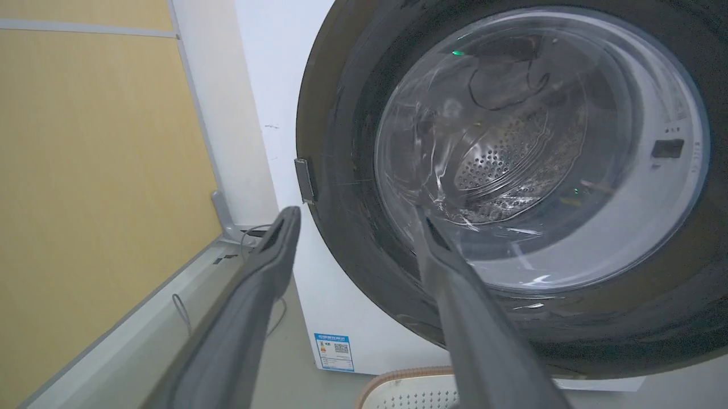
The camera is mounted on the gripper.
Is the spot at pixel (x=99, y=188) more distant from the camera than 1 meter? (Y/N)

N

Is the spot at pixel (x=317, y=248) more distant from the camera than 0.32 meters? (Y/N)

Y

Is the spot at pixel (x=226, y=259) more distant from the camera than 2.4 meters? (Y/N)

N

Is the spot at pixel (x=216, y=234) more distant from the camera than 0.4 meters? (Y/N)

Y

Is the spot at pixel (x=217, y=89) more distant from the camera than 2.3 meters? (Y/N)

N

